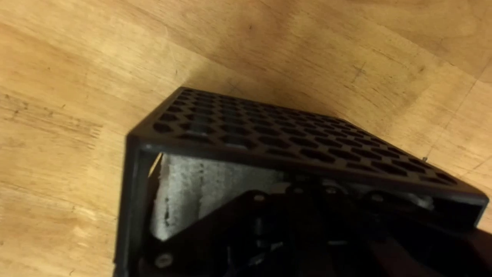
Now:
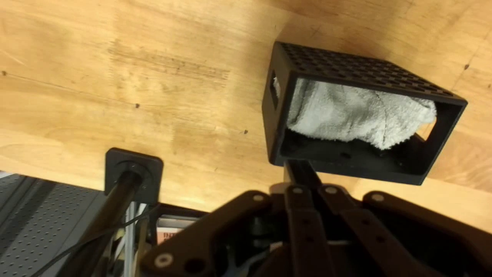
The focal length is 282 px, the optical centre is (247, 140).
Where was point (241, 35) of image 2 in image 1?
[124, 77]
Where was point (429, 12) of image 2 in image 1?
[381, 85]
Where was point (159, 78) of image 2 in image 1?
out of view
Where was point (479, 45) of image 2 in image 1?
[438, 135]
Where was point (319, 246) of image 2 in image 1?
on the gripper
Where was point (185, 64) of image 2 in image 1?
[29, 107]
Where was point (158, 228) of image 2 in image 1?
out of view
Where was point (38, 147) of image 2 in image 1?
out of view
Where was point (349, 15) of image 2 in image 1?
[281, 73]
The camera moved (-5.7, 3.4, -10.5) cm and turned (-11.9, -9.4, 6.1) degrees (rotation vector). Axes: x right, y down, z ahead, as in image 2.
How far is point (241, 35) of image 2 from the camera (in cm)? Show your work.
Same point in image 1: (124, 77)
Lens distortion: small
With the camera's turn undone = (124, 77) rotated by (11.9, 9.4, -6.1) degrees = (161, 29)
Disparity in x = 161 - 241 = -80 px
Pixels from centre = 161 - 247 = -86 px
Depth = (focal length · move right - pixels from centre · move ahead) / disparity = (282 · (-5.7) - (-86) · (-10.5)) / (-80) = (-1607.4 - 903) / (-80) = -2510.4 / (-80) = 31.4 cm
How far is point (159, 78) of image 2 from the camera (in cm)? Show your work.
Same point in image 1: out of view, so can't triangulate
Depth by eye ≈ 33.5 cm
